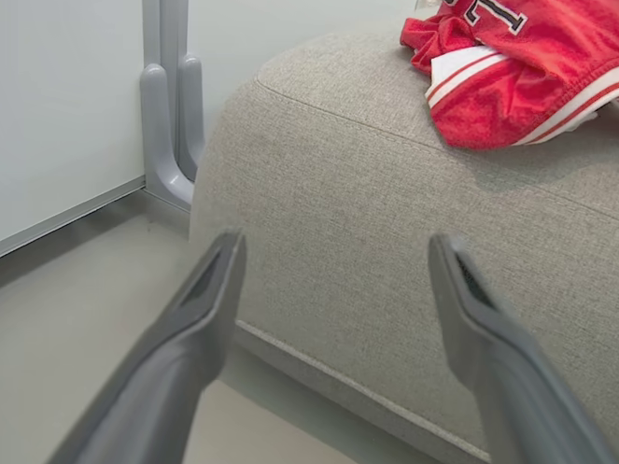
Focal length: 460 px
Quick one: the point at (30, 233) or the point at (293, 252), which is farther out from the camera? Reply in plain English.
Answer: From the camera's viewpoint, the farther of the point at (293, 252) and the point at (30, 233) is the point at (30, 233).
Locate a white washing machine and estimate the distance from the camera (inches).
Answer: I can't answer that: there isn't a white washing machine in the photo.
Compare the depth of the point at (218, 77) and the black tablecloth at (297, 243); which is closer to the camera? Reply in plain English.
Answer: This photo doesn't show any black tablecloth.
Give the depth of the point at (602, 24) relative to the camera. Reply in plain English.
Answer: The z-distance from the camera to the point at (602, 24) is 10.1 inches.
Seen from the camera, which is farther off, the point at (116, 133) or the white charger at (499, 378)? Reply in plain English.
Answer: I'd need a view that shows the white charger, and this one doesn't.
